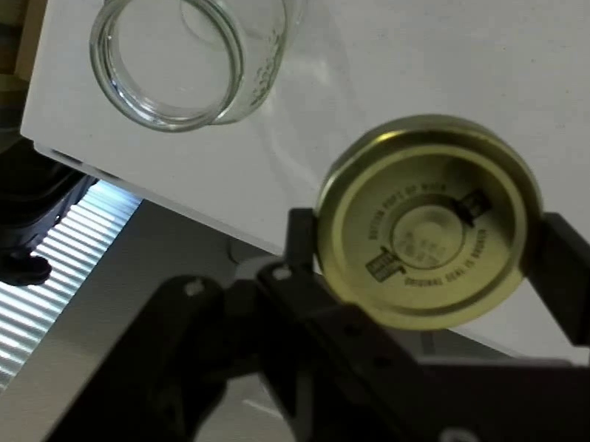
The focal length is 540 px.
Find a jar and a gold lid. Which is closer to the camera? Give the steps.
Jar: pixel (196, 73), depth ≈ 38.5 cm
Gold lid: pixel (429, 208), depth ≈ 15.3 cm
Depths: 15.3 < 38.5
Answer: gold lid
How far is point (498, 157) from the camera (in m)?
0.146
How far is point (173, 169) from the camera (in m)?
0.437
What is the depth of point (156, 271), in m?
0.901
